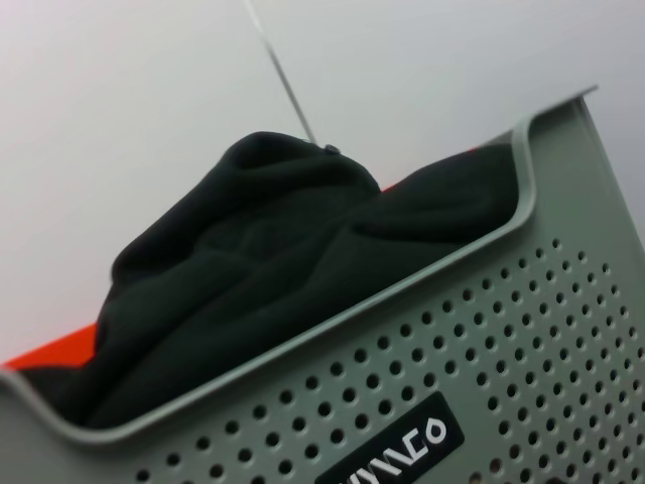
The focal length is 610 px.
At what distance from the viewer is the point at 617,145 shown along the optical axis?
1.605ft

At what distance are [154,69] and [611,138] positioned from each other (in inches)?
14.09

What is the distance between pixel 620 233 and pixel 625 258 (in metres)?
0.012

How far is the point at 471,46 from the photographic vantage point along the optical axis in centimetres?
48.5

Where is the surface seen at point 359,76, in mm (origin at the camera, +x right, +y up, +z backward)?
(33, 131, -476)

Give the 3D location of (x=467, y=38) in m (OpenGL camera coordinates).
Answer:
(0.118, 0.162, -0.485)

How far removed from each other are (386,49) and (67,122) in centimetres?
24.7

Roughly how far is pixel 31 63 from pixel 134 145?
0.315 feet

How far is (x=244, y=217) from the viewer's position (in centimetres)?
29.0

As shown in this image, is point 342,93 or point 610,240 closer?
point 610,240

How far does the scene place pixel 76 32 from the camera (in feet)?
1.509

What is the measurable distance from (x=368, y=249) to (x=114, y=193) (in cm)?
27.7

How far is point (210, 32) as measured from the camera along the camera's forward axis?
46.9 centimetres

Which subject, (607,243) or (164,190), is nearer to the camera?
(607,243)

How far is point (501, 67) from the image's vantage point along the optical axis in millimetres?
486

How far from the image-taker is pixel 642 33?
49.8cm

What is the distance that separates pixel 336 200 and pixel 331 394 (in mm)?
103

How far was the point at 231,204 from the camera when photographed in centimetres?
29.0

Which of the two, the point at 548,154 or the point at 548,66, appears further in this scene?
the point at 548,66

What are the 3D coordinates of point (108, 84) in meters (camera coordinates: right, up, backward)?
(-0.155, 0.120, -0.460)

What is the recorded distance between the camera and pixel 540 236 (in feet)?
0.851
